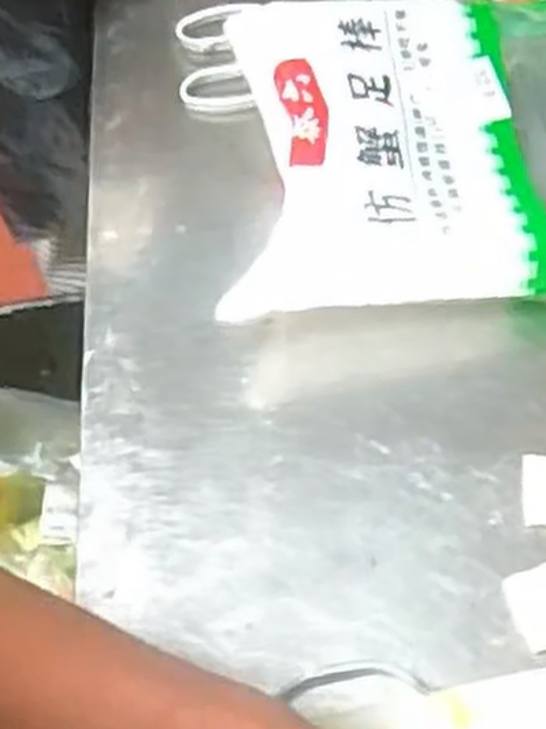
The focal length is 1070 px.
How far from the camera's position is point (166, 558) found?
69.5cm

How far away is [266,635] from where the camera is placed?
66.2cm

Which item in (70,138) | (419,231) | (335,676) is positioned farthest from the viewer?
(70,138)

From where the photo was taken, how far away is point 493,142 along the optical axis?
750 mm

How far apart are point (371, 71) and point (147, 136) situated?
0.717ft

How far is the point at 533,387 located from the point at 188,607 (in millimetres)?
264

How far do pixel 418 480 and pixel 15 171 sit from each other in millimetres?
612

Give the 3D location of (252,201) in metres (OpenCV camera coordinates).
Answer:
(-0.016, -0.129, 0.843)

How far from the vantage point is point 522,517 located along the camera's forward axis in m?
0.67

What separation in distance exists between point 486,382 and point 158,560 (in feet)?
0.80

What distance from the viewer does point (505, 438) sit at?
2.285ft

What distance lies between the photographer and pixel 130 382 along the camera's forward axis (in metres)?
0.75

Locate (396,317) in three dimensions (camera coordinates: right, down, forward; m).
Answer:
(0.087, -0.033, 0.758)

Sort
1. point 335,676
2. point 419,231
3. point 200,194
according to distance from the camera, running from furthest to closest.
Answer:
point 200,194
point 419,231
point 335,676

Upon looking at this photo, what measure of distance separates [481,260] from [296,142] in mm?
146

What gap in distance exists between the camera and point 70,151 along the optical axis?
1057 mm

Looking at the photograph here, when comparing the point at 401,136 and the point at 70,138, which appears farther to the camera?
the point at 70,138

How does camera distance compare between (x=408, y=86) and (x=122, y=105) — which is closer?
(x=408, y=86)

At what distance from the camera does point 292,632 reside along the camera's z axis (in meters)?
0.66

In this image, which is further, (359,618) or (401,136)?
(401,136)

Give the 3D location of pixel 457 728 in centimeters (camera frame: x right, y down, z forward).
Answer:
(10.1, 19.6, 59.5)

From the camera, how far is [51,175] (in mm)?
1094

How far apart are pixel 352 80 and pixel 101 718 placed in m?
0.47
